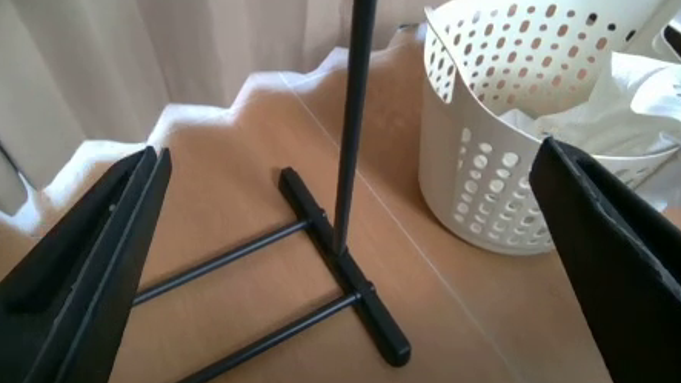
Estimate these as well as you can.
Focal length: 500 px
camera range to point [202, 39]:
88.4 cm
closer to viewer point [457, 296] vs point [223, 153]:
point [457, 296]
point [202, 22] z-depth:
85.3 cm
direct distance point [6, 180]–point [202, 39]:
40.6 cm
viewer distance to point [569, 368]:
80.1 cm
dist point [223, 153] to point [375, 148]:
31.1 cm
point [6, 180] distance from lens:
79.7 cm
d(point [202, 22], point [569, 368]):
82.3 cm
